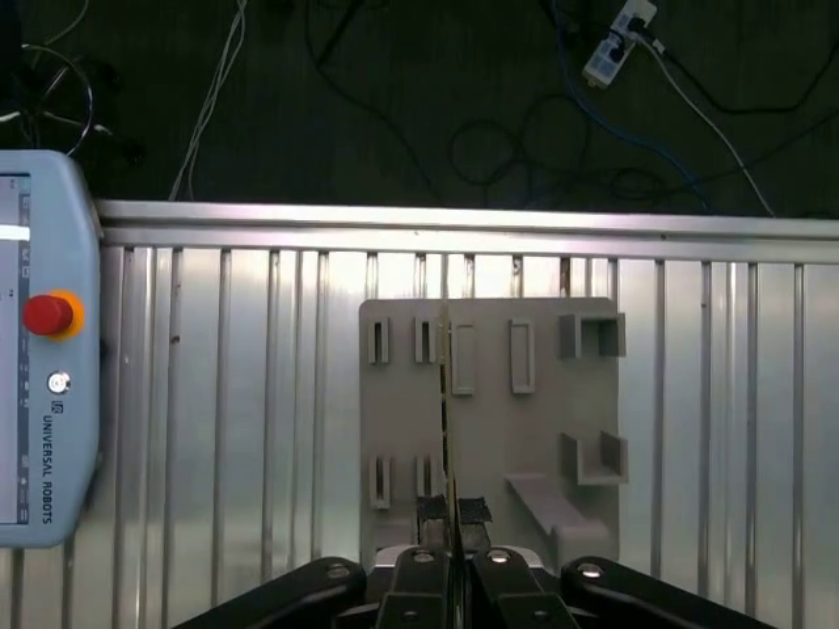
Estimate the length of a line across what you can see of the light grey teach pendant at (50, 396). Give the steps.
True span: about 29.4 cm
Opposite edges: (50, 151), (50, 547)
Span in the image = 547 - 151 = 396 px
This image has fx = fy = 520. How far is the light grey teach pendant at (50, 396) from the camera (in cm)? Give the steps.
Distance = focal length * true span / span in the image = 520 * 29.4 / 396 = 38.6 cm
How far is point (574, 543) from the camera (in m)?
0.277
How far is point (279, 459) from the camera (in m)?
0.417
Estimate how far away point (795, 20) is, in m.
1.303
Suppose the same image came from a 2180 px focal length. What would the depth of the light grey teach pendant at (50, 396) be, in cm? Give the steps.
Distance = focal length * true span / span in the image = 2180 * 29.4 / 396 = 161.8 cm
